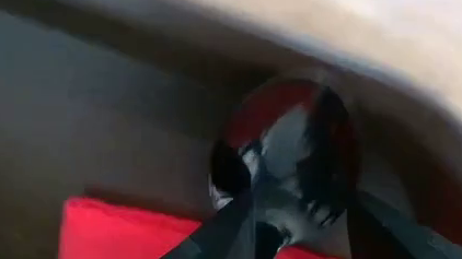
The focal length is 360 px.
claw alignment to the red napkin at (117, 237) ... 6 cm left, 2 cm down
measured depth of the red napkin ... 12 cm
